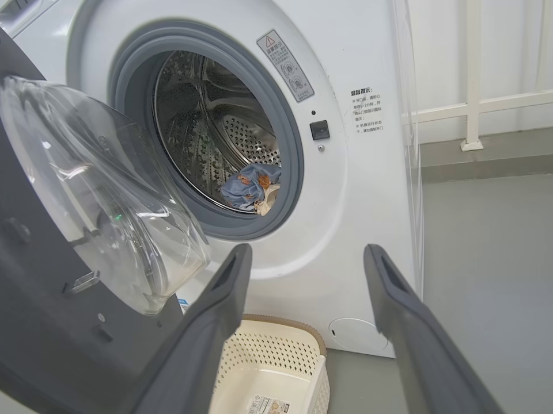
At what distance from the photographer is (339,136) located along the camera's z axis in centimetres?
32.0

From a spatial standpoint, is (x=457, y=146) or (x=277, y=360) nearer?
(x=277, y=360)

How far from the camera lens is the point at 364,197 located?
0.330 meters

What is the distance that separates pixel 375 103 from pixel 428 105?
0.897 meters

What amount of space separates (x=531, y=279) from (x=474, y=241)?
161 mm

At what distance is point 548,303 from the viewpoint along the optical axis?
1.578 feet

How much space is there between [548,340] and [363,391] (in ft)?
1.068

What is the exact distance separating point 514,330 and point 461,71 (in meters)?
0.836

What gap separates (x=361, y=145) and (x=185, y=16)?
244mm

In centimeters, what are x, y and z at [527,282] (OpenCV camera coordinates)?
(52.0, 15.7, 53.6)

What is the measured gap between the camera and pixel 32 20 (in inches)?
15.26

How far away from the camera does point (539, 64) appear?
0.806 m

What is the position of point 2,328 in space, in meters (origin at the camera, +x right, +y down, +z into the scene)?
(-0.129, 0.057, 0.136)

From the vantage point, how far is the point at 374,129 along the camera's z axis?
286 millimetres

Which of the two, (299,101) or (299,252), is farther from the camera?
(299,252)

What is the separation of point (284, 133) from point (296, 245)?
17.9 centimetres

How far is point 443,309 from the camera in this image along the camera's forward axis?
546mm

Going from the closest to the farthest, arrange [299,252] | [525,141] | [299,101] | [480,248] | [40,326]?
[40,326], [299,101], [299,252], [480,248], [525,141]

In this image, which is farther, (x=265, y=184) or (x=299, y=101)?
(x=265, y=184)

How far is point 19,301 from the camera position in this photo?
0.146m

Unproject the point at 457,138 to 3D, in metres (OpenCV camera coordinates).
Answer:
(0.695, -0.263, 1.025)

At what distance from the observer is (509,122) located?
976mm

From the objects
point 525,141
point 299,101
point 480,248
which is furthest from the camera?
point 525,141
